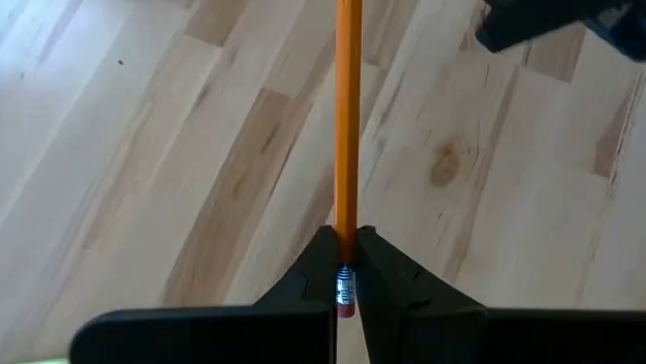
At what distance from the camera does the surface at (x=333, y=36) appear, in meters? Round it.
0.27 m

So how far away from us is the surface at (x=24, y=83) in this picture, in meters? Round it.
0.27 m

Distance from camera to the surface at (x=427, y=105): does it exceed 0.1 m?
yep

what is distance of the surface at (x=532, y=132) to the camera
Use meters. Round it.
0.24 m

I'd like to know the distance between the surface at (x=582, y=49) and the surface at (x=445, y=101). Use meters. Round it.
0.12 m

Say the depth of the surface at (x=582, y=49). Use meters. Round it.
0.26 m

